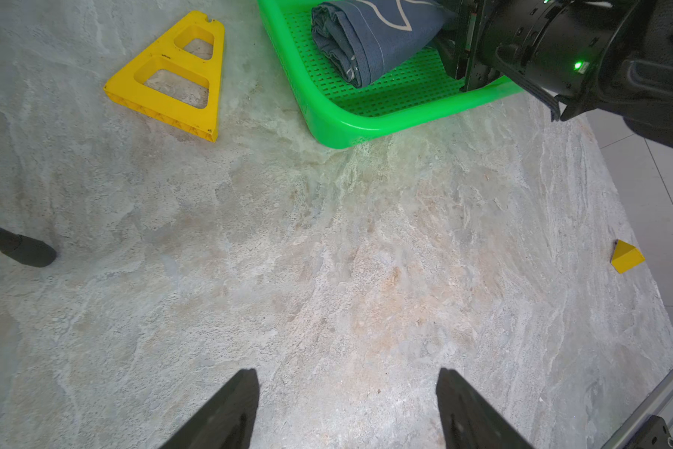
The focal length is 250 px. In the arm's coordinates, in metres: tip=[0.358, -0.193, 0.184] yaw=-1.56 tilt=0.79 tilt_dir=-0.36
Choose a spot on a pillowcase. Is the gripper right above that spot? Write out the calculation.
Pillowcase: at (373, 38)
Spot straight below the gripper: (294, 328)
Error right in the image ≈ 0.052 m
Error up in the image ≈ 0.260 m
Image right, in the arm's axes = (cos(yaw), sin(yaw)) = (cos(-1.56), sin(-1.56)) = (0.011, -1.000)
Image up, in the arm's axes = (-sin(yaw), cos(yaw)) = (1.000, 0.011)
Move = error right * image right + error up * image up = 0.052 * (0.011, -1.000) + 0.260 * (1.000, 0.011) = (0.261, -0.049) m
New position = tip + move = (0.358, -0.193) + (0.261, -0.049) = (0.619, -0.242) m
Distance to move = sqrt(0.261^2 + (-0.049)^2) = 0.266 m
Lined up (within 0.02 m)? 0.266 >= 0.02, so no
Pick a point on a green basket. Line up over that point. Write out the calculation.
Green basket: at (350, 128)
Spot straight below the gripper: (294, 328)
Error right in the image ≈ 0.030 m
Error up in the image ≈ 0.165 m
Image right, in the arm's axes = (cos(yaw), sin(yaw)) = (cos(-1.56), sin(-1.56)) = (0.011, -1.000)
Image up, in the arm's axes = (-sin(yaw), cos(yaw)) = (1.000, 0.011)
Move = error right * image right + error up * image up = 0.030 * (0.011, -1.000) + 0.165 * (1.000, 0.011) = (0.165, -0.028) m
New position = tip + move = (0.358, -0.193) + (0.165, -0.028) = (0.523, -0.221) m
Distance to move = sqrt(0.165^2 + (-0.028)^2) = 0.167 m
Lined up already (within 0.02 m)? 0.167 >= 0.02, so no
